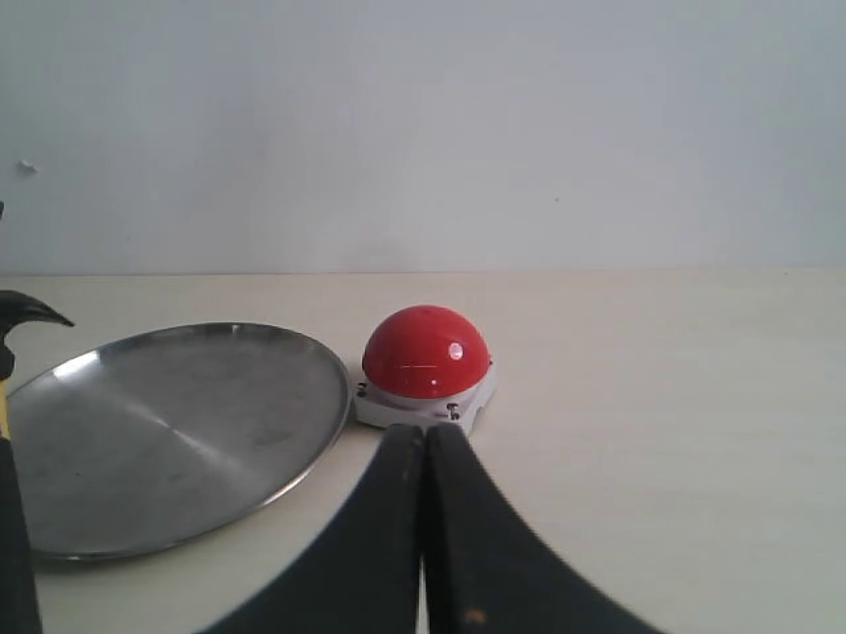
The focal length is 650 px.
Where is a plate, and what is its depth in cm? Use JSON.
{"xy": [163, 435], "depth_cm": 47.8}
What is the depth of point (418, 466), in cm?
9.8
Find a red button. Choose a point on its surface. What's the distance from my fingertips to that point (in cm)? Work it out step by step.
Where the fingertips would meet: at (417, 465), depth ≈ 12.0 cm
Red button: at (424, 353), depth ≈ 45.1 cm
Forward = object depth - fingertip depth = 45.1 - 12.0 = 33.1 cm
Right of the fingertips ≈ 0.3 cm
Down from the fingertips ≈ 1.0 cm
Distance = sqrt(forward^2 + right^2 + down^2) = sqrt(33.1^2 + 0.3^2 + 1.0^2) = 33.1 cm
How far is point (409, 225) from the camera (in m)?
0.704
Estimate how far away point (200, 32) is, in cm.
62.2
